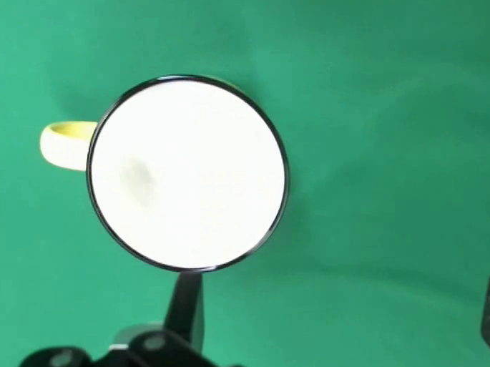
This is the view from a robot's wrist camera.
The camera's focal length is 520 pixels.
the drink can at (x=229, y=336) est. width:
not found
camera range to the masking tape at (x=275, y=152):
no masking tape in this image
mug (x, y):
(x=189, y=174)
